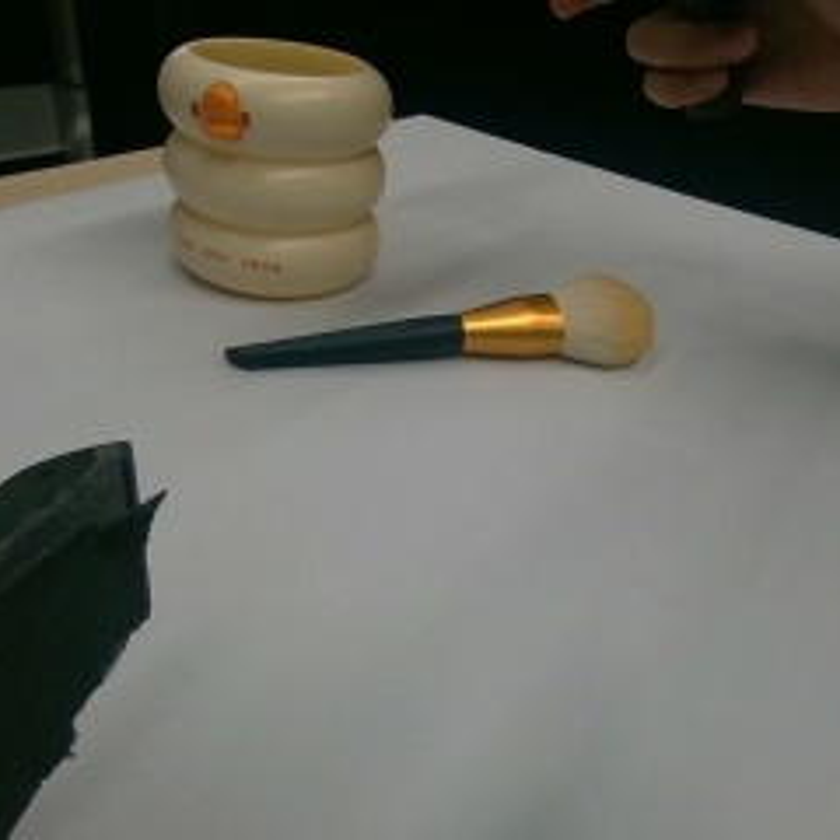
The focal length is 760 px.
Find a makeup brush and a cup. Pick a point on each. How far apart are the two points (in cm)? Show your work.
Makeup brush: at (586, 323), depth ≈ 33.6 cm
Cup: at (274, 106), depth ≈ 30.6 cm
Difference in the image plane ≈ 15.6 cm
Depth difference = 33.6 - 30.6 = 3.0 cm
Distance = √(difference in the image plane² + depth difference²) = √(15.6² + 3.0²) = 15.9 cm
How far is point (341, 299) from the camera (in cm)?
36.9
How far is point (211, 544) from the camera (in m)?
0.23
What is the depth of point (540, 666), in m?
0.21
